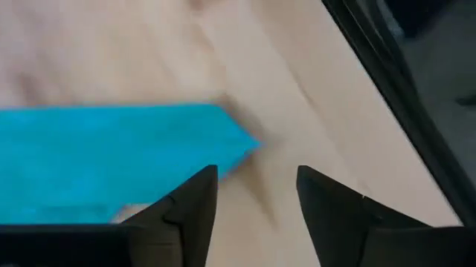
To be in line with the teal towel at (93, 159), the fingertips should slide 12.2 centimetres left.
The axial distance from the jaws to the teal towel is 6.8 centimetres.
